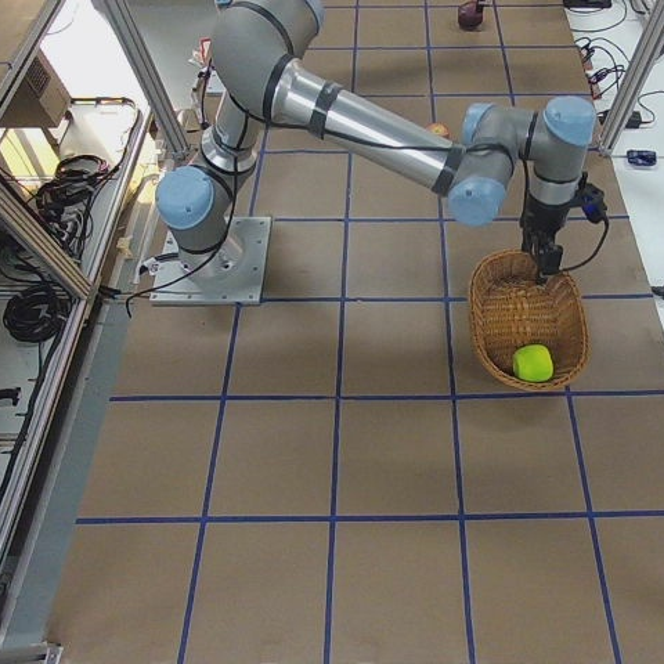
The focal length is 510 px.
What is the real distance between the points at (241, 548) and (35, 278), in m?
1.59
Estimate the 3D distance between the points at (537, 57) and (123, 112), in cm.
201.0
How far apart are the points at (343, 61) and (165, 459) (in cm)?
131.1
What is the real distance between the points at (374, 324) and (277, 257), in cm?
30.8
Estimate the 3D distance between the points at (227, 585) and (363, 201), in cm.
92.8
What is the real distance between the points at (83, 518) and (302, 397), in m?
0.45
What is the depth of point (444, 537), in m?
0.93
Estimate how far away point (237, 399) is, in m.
1.06
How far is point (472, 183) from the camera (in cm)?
70.9
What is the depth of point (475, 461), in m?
1.00
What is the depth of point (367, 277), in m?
1.22
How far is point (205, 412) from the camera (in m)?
1.05
